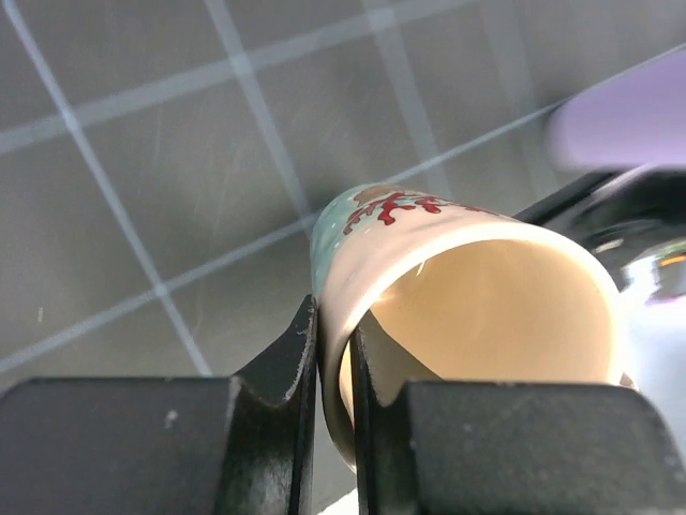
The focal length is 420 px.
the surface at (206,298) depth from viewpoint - 0.27 m
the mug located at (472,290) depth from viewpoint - 0.19 m
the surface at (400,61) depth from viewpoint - 0.31 m
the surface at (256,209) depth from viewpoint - 0.28 m
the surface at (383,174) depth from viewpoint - 0.31 m
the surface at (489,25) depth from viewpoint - 0.34 m
